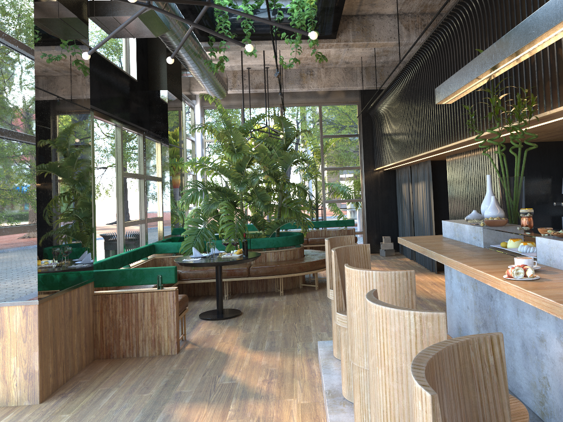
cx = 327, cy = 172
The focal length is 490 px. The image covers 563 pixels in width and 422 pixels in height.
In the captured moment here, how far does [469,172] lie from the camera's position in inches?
274

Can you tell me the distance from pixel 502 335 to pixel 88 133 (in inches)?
179

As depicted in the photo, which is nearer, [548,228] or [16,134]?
[548,228]

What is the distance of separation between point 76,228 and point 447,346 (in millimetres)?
4154

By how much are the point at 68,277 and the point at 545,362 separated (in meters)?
3.79

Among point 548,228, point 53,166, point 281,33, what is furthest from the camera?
point 281,33

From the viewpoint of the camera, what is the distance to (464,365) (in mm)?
1207

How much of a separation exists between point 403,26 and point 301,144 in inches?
157

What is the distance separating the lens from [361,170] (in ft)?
40.0

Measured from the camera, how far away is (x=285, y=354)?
4.62 metres

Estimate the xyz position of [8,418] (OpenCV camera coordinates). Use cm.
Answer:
(-227, 175, 347)

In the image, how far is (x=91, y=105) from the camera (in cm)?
561

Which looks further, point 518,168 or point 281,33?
point 281,33

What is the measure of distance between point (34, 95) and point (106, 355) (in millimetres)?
2538

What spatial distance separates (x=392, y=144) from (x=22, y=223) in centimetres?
716

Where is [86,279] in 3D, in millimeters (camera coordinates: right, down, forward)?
(-2274, 1013, 4600)

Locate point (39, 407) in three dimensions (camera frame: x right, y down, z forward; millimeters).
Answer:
(-2139, 1755, 3627)

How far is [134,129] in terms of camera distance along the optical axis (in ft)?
24.1

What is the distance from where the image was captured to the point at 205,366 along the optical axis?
4367 mm

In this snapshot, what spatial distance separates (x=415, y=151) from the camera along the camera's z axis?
791 cm

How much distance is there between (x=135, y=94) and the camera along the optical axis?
7152 millimetres

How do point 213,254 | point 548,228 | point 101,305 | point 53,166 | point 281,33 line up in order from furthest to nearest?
point 281,33 → point 213,254 → point 101,305 → point 53,166 → point 548,228
